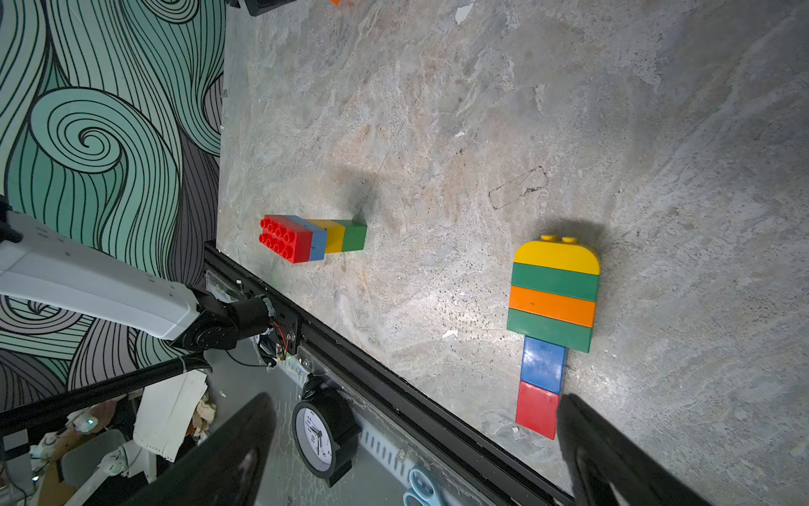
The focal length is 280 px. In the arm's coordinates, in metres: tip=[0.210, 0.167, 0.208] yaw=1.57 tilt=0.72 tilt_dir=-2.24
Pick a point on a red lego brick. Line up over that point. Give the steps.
Red lego brick: pixel (537, 403)
Where the gripper would land: (531, 307)
Error right in the picture ≈ 0.006 m
Error up in the picture ≈ -0.076 m
Picture right, in the arm's axes = (cos(yaw), sin(yaw)) = (cos(1.57), sin(1.57)) = (0.001, 1.000)
Picture up, in the arm's axes = (-sin(yaw), cos(yaw)) = (-1.000, 0.001)
Move = error right × picture right + error up × picture up = 0.006 × (0.001, 1.000) + (-0.076) × (-1.000, 0.001) = (0.076, 0.006) m
Goal = tip + move = (0.210, 0.167) + (0.076, 0.006) = (0.286, 0.173) m
Length of the move = √(0.076² + 0.006²) = 0.076 m
Lined up to begin with (within 0.02 m)? 0.076 ≥ 0.02, so no
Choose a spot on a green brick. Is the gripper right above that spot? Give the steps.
Green brick: pixel (560, 332)
Where the gripper would land: (531, 307)
Error right in the picture ≈ 0.022 m
Error up in the picture ≈ -0.016 m
Picture right, in the arm's axes = (cos(yaw), sin(yaw)) = (cos(1.57), sin(1.57)) = (0.001, 1.000)
Picture up, in the arm's axes = (-sin(yaw), cos(yaw)) = (-1.000, 0.001)
Move = error right × picture right + error up × picture up = 0.022 × (0.001, 1.000) + (-0.016) × (-1.000, 0.001) = (0.016, 0.022) m
Goal = tip + move = (0.210, 0.167) + (0.016, 0.022) = (0.226, 0.189) m
Length of the move = √(0.016² + 0.022²) = 0.027 m
Lined up (within 0.02 m)? 0.027 ≥ 0.02, so no
